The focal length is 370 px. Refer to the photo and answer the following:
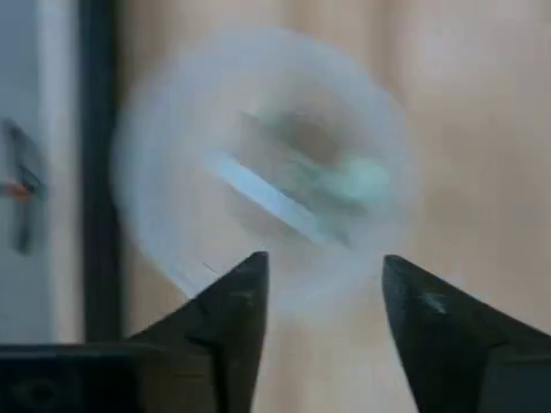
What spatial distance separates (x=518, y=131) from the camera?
172 millimetres

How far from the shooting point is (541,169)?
0.562ft

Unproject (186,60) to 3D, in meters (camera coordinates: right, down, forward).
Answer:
(-0.047, -0.078, 0.201)

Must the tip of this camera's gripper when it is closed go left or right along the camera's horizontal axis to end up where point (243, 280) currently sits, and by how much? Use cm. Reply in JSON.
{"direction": "left", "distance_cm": 2.4}

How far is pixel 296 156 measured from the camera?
0.193 metres

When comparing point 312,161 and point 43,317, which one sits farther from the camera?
point 43,317

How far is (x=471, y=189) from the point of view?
17.8 cm

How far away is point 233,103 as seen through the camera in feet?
0.649

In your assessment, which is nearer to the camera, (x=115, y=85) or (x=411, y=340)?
(x=411, y=340)

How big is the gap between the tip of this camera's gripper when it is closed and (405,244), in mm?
92

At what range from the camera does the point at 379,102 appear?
0.603ft

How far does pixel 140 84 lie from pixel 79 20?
0.040 meters

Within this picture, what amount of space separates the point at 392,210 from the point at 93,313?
17.2 cm

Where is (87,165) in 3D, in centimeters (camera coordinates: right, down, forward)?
(-9.8, -2.1, 20.0)

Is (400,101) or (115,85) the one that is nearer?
(400,101)

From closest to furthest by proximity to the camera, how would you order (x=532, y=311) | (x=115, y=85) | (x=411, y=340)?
(x=411, y=340)
(x=532, y=311)
(x=115, y=85)

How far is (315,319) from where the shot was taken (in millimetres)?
198

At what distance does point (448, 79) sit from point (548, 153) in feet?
0.196

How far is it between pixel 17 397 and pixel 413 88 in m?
0.187

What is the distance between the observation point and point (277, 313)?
201 millimetres

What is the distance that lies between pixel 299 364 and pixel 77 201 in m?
0.148

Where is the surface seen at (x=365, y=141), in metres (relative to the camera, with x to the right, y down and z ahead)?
(0.046, -0.033, 0.186)

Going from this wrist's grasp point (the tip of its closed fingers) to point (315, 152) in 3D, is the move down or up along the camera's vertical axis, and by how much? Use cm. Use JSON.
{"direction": "up", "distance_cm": 4.8}

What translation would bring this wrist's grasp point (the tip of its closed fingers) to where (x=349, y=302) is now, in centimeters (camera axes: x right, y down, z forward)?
(2.2, 3.0, 8.5)

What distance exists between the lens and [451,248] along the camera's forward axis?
0.182 m

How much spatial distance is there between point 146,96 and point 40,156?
74mm

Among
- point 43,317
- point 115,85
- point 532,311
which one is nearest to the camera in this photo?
point 532,311
